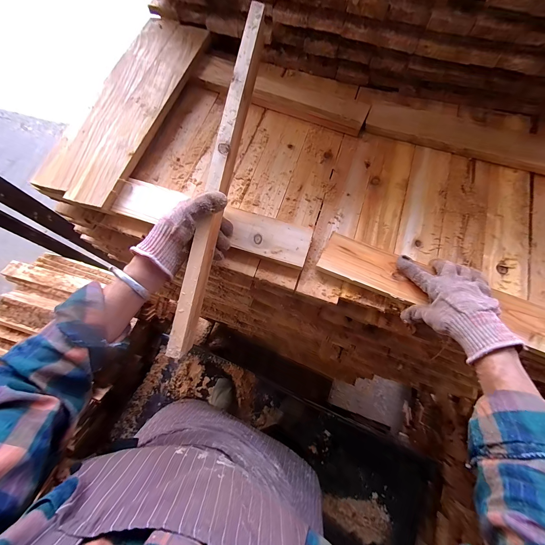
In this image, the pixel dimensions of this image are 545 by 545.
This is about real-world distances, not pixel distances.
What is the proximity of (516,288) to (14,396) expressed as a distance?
67.8cm

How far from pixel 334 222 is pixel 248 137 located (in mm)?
254

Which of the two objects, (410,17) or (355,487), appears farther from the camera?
(355,487)

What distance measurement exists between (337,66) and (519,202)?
18.22 inches

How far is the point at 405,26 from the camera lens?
0.481m

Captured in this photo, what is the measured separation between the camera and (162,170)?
51.0 cm

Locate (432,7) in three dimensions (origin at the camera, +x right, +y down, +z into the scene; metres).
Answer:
(0.280, -0.465, 0.457)

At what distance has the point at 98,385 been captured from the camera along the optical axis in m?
1.043

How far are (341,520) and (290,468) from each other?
31.53 inches

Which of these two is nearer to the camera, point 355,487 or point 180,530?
point 180,530

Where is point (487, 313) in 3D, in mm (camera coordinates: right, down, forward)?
(273, 52, 332)

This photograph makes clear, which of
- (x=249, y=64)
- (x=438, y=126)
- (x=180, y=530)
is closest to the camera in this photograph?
(x=180, y=530)

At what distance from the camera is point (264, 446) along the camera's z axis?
0.525 m

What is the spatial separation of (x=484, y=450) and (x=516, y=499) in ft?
0.147

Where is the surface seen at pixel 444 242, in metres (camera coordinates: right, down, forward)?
(0.305, -0.053, 0.462)

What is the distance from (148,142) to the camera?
49.7 centimetres

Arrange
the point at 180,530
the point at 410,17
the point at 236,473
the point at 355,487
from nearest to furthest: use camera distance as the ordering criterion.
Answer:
the point at 180,530
the point at 236,473
the point at 410,17
the point at 355,487

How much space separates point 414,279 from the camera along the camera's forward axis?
16.08 inches

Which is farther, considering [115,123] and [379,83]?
[379,83]

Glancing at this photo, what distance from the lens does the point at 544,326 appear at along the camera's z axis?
39.5 centimetres

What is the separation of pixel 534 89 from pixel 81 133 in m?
0.867

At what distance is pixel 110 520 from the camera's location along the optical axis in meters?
0.190

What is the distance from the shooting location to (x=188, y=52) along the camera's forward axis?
55.7 cm
